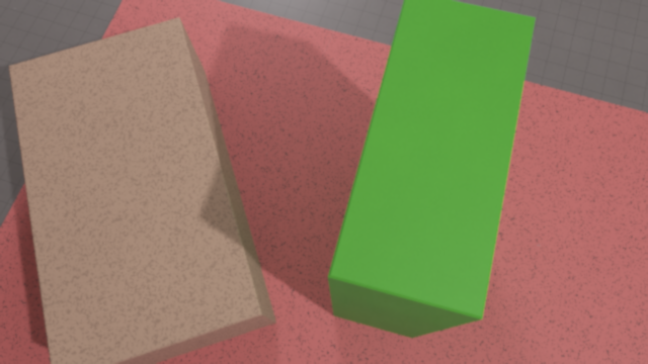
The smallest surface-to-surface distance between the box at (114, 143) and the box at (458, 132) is 38 mm.
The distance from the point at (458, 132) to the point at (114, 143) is 213 mm.
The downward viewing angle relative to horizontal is 71 deg.
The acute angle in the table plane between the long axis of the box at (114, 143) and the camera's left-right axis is 72 deg.
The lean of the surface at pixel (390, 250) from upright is 90 deg.
